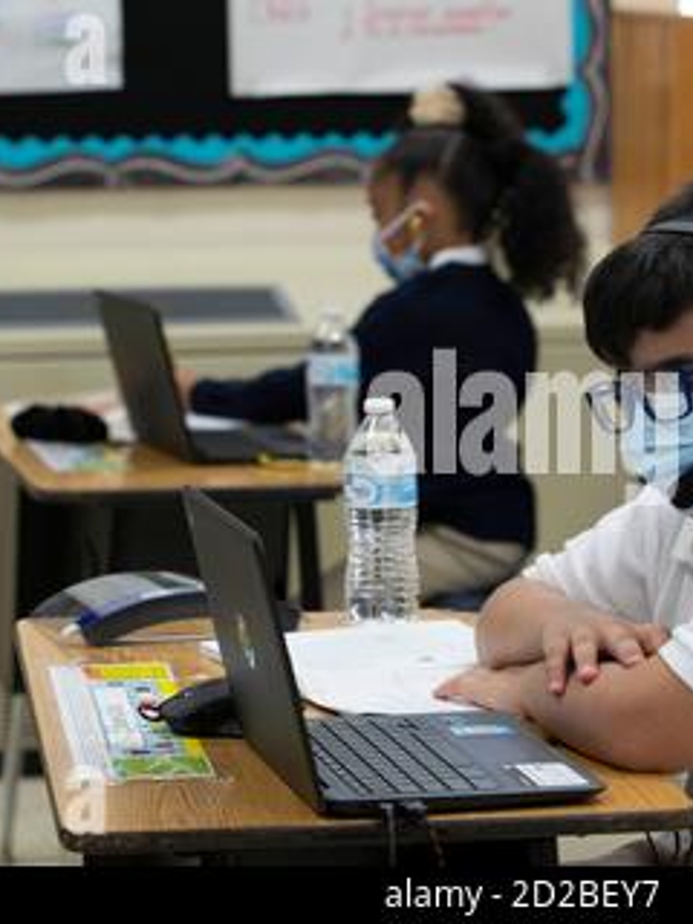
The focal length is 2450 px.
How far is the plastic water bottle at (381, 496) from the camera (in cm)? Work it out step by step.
Opposite edges: (380, 396), (380, 621)
Real span ≈ 31.7 cm
Apparent span = 621 - 396 = 225 px
Distance = focal length × real span / apparent span = 2450 × 31.7 / 225 = 345.2 cm
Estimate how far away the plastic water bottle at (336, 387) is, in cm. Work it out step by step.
Opposite edges: (332, 313), (332, 460)
Real span ≈ 25.8 cm
Apparent span = 460 - 313 = 147 px
Distance = focal length × real span / apparent span = 2450 × 25.8 / 147 = 430.0 cm
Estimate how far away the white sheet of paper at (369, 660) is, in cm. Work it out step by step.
Opposite edges: (287, 652), (476, 652)
Real span ≈ 20.1 cm
Apparent span = 476 - 287 = 189 px
Distance = focal length × real span / apparent span = 2450 × 20.1 / 189 = 260.6 cm
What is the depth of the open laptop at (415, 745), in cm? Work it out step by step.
Opposite edges: (184, 493), (600, 793)
Real span ≈ 45.1 cm
Apparent span = √((600 - 184)² + (793 - 493)²) = 513 px
Distance = focal length × real span / apparent span = 2450 × 45.1 / 513 = 215.4 cm
